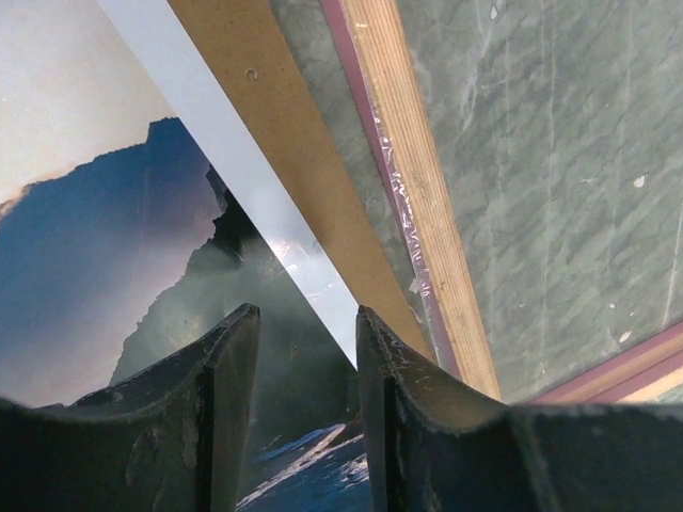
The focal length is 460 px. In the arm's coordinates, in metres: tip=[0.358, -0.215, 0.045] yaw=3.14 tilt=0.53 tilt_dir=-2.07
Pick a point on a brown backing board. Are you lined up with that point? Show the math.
Brown backing board: pixel (231, 26)
Spot straight below the gripper: (288, 273)
Error right in the image ≈ -0.016 m
Error up in the image ≈ 0.084 m
Image right, in the arm's axes = (cos(yaw), sin(yaw)) = (cos(3.14), sin(3.14)) = (-1.000, 0.002)
Image up, in the arm's axes = (-sin(yaw), cos(yaw)) = (-0.002, -1.000)
Move = error right × image right + error up × image up = -0.016 × (-1.000, 0.002) + 0.084 × (-0.002, -1.000) = (0.016, -0.084) m
Goal = tip + move = (0.358, -0.215) + (0.016, -0.084) = (0.374, -0.299) m
Distance to move = √(0.016² + (-0.084)²) = 0.086 m
Lined up (within 0.02 m)? 0.086 ≥ 0.02, so no
